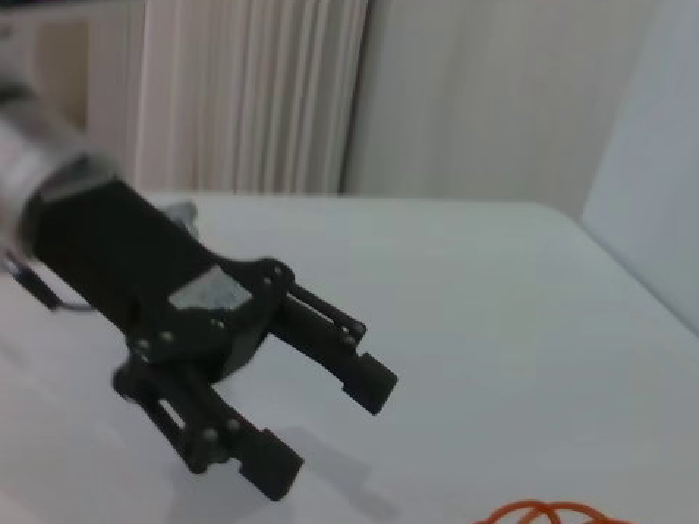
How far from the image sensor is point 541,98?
122.1 cm

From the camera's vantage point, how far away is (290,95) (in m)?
1.968

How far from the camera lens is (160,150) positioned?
6.475 ft

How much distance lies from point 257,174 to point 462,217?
1355 millimetres

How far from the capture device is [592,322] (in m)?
0.608

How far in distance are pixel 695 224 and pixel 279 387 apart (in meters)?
0.326

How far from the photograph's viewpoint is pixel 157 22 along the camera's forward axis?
6.004 feet

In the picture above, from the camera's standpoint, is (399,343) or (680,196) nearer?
(399,343)

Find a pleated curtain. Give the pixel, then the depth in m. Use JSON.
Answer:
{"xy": [263, 41], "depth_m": 1.887}

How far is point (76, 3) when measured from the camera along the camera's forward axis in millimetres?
334

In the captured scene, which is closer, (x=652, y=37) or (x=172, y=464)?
(x=172, y=464)

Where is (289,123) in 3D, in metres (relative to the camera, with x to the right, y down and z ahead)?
(-0.135, -0.313, 2.002)

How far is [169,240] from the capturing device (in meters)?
0.344

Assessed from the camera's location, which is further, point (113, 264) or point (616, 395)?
point (616, 395)

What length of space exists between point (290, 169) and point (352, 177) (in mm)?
144

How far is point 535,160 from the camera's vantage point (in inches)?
48.44

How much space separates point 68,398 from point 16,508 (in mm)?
78

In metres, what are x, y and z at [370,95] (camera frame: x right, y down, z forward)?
(0.045, -0.361, 1.925)
